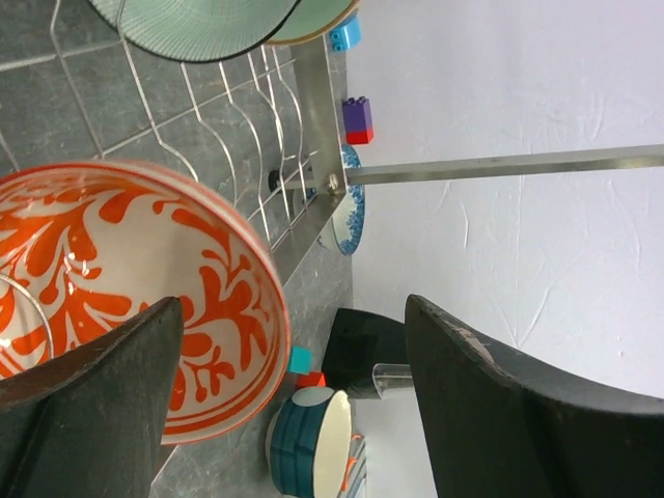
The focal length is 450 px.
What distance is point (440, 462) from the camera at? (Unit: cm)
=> 11.3
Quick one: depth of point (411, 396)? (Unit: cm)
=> 73.9
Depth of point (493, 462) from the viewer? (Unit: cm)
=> 8.4
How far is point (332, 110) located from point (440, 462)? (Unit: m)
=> 0.309
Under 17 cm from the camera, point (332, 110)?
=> no
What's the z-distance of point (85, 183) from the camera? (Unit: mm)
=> 139
